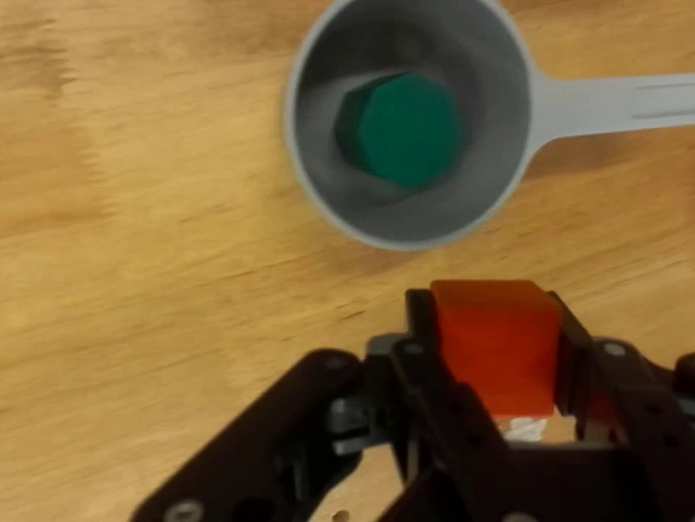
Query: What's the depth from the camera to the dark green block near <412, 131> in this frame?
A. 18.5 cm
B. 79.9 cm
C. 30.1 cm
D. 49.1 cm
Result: A
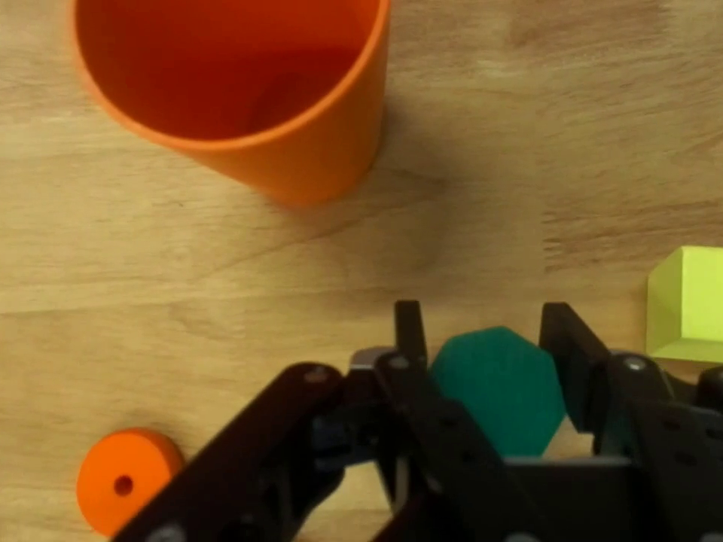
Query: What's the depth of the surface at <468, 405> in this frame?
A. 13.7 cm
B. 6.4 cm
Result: A
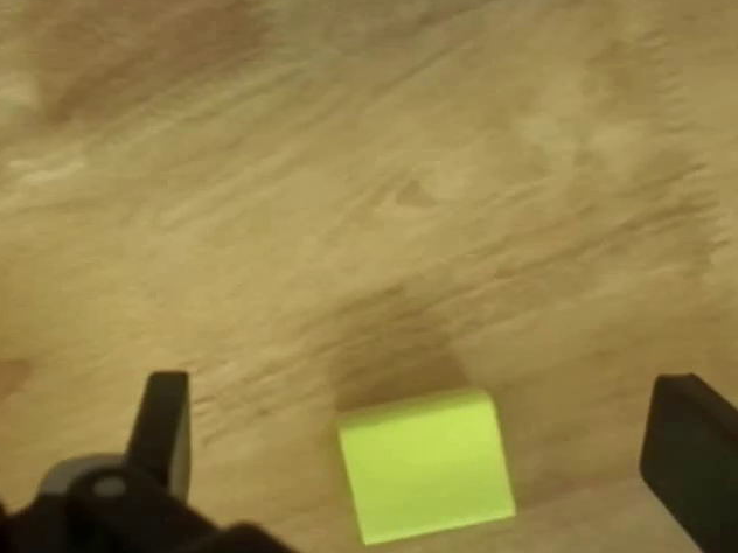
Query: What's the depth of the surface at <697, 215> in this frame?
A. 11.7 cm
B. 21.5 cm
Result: B
